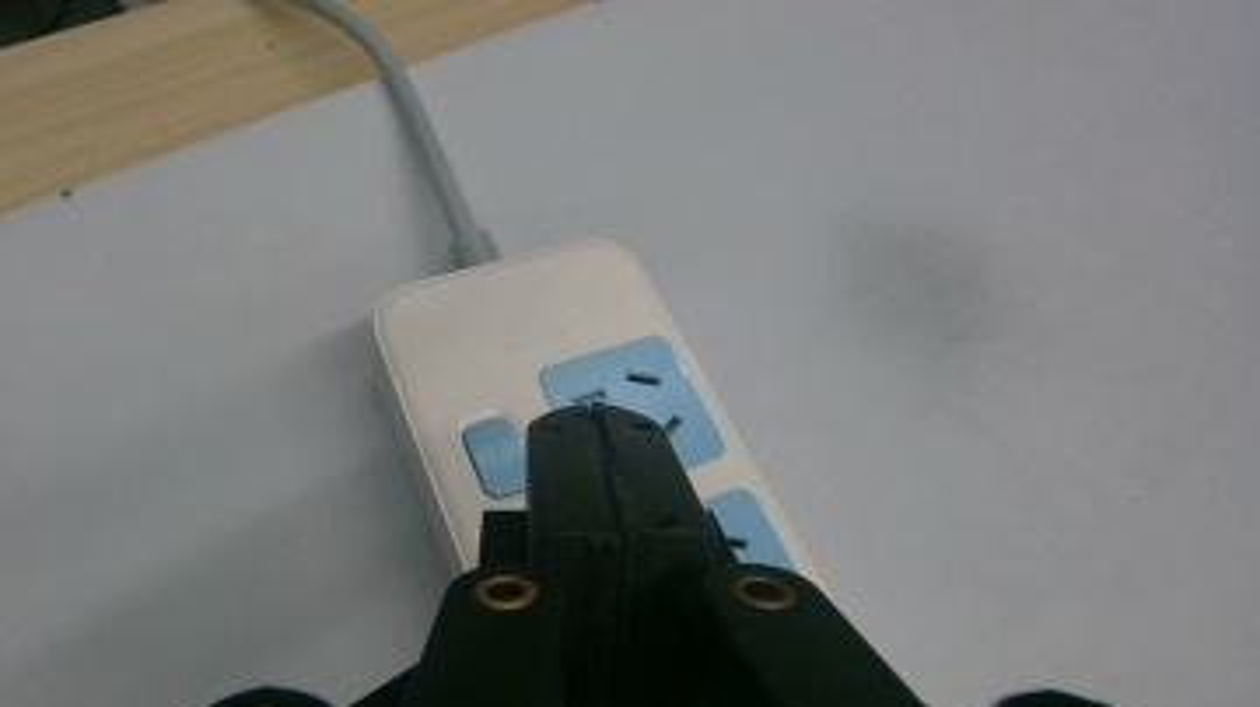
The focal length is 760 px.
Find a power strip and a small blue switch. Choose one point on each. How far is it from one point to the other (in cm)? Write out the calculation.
Power strip: at (519, 337), depth ≈ 17.8 cm
Small blue switch: at (495, 446), depth ≈ 16.4 cm
Difference in the image plane ≈ 2.5 cm
Depth difference = 17.8 - 16.4 = 1.4 cm
Straight-line distance = sqrt(difference in the image plane^2 + depth difference^2) = sqrt(2.5^2 + 1.4^2) = 2.9 cm
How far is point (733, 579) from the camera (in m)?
0.07
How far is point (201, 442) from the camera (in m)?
0.19
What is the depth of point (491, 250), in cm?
20.1
